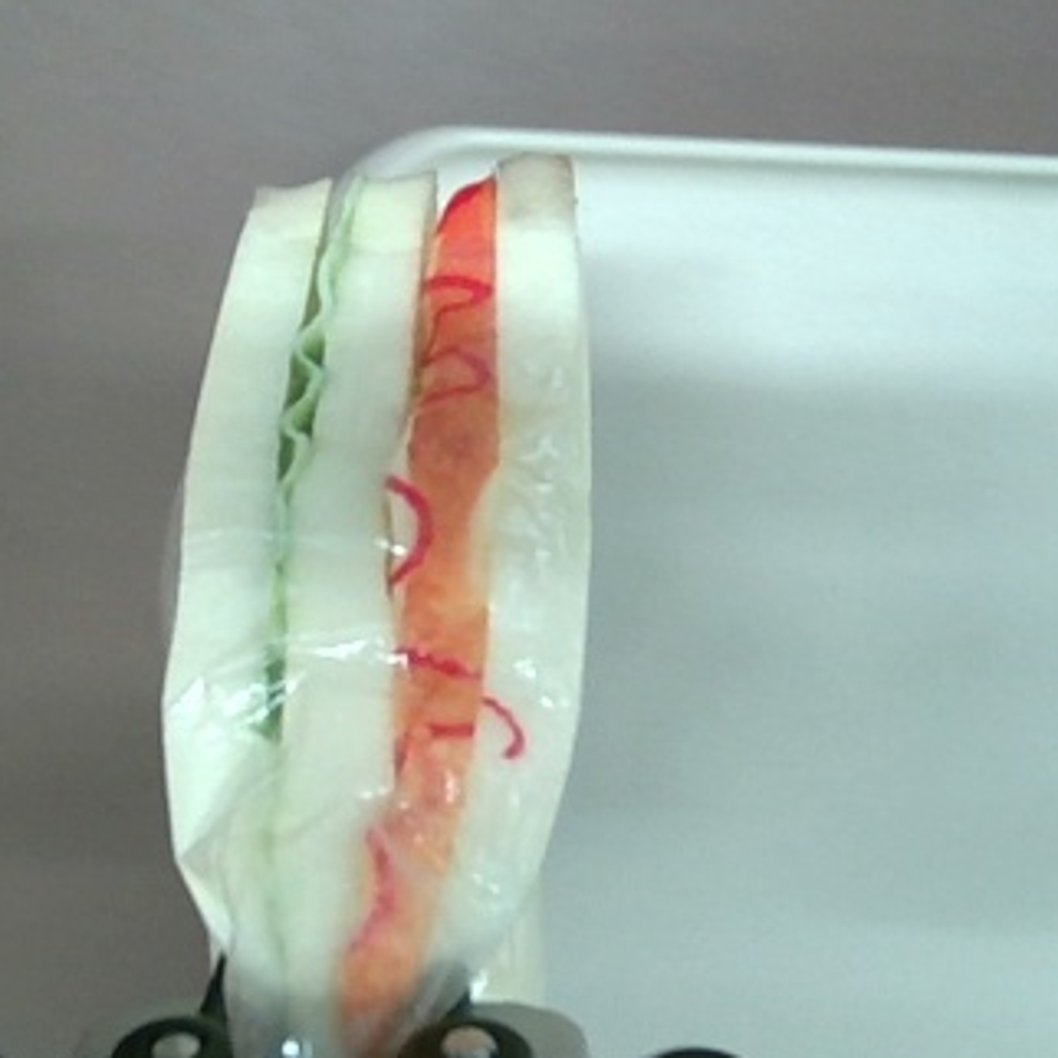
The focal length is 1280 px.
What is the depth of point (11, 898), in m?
0.329
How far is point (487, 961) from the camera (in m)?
0.127
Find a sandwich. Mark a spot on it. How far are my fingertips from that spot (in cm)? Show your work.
Where the fingertips would meet: at (361, 948), depth ≈ 16.3 cm
Sandwich: at (382, 688), depth ≈ 12.7 cm
Ahead = object depth - fingertip depth = 12.7 - 16.3 = -3.6 cm
Right of the fingertips ≈ 0.5 cm
Down from the fingertips ≈ -3.8 cm
Distance = sqrt(ahead^2 + right^2 + down^2) = sqrt((-3.6)^2 + 0.5^2 + (-3.8)^2) = 5.3 cm
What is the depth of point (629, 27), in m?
0.265
